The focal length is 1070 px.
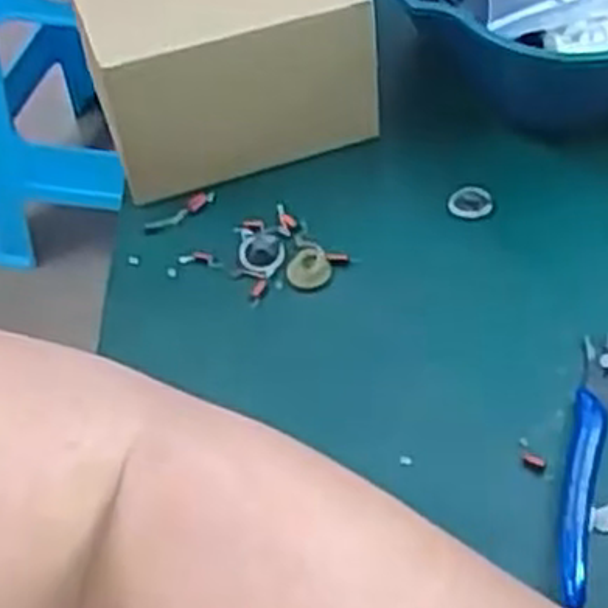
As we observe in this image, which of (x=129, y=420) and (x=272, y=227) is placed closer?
(x=129, y=420)

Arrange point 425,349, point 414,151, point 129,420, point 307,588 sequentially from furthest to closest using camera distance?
point 414,151, point 425,349, point 129,420, point 307,588

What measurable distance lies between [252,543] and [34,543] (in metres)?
0.054

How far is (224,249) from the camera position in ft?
1.702

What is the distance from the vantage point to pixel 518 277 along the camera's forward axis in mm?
505

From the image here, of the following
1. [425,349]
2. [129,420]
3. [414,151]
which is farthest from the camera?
[414,151]

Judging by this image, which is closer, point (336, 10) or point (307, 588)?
point (307, 588)

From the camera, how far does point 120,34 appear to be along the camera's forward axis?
490 millimetres

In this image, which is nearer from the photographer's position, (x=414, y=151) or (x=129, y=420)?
(x=129, y=420)

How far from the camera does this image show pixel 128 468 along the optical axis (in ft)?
0.998

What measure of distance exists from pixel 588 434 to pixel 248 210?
0.678ft

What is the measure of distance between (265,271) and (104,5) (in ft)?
0.477

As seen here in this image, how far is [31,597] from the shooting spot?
0.304m

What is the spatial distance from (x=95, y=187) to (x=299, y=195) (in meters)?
0.925

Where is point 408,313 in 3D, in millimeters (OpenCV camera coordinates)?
(49, 4, 501)

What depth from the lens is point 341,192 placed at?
0.537 metres

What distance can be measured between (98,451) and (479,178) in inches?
11.25

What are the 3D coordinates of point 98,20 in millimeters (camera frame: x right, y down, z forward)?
(-95, -131, 500)

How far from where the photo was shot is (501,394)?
46.3cm

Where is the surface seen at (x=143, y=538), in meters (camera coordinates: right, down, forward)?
(-0.040, 0.060, 0.296)

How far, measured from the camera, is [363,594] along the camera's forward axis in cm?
28.0

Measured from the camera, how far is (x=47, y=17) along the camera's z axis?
4.016ft
